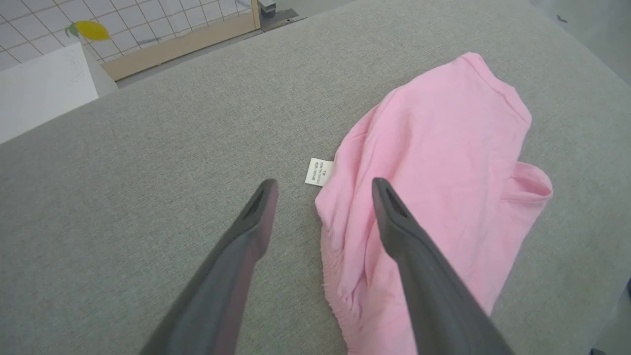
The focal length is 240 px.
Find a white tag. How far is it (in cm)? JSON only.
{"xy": [320, 172], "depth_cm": 22.8}
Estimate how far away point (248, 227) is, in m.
0.081
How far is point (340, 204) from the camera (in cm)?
21.0
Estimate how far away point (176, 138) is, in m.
0.232
